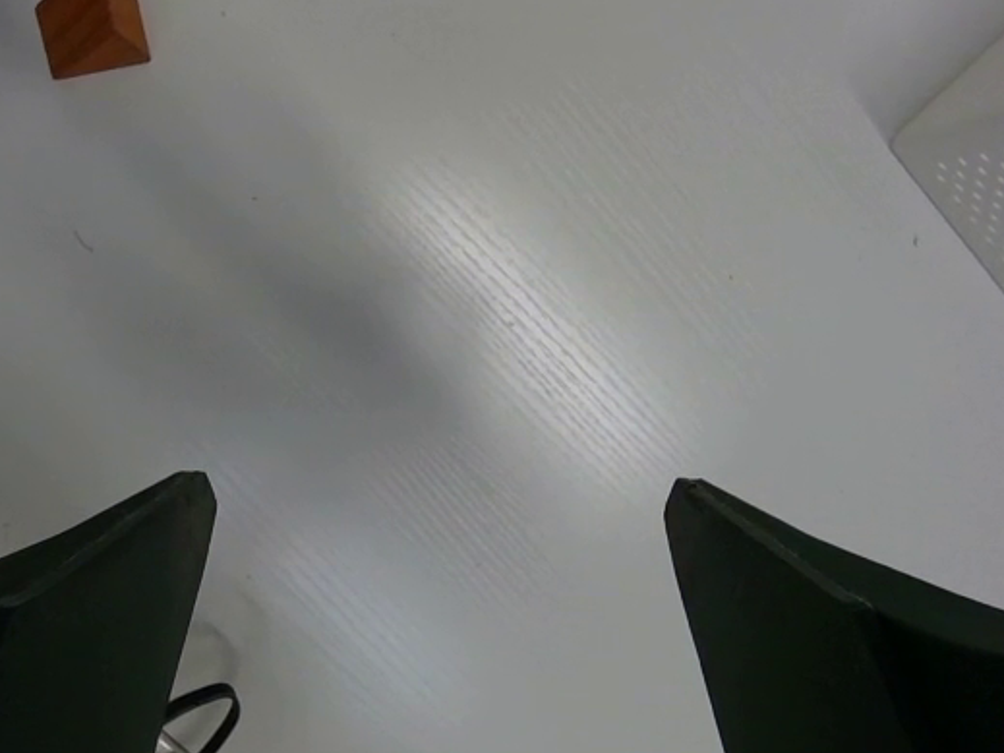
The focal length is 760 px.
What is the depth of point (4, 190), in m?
0.316
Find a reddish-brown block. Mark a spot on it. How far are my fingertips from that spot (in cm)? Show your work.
Where the fingertips would meet: pixel (433, 499), depth ≈ 14.9 cm
Reddish-brown block: pixel (91, 26), depth ≈ 28.3 cm
Ahead = object depth − fingertip depth = 28.3 − 14.9 = 13.4 cm
Right of the fingertips ≈ -13.1 cm
Down from the fingertips ≈ -15.8 cm
Total distance = √(ahead² + right² + down²) = √(13.4² + (-13.1)² + (-15.8)²) = 24.5 cm
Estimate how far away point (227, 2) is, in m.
0.309
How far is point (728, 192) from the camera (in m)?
0.333
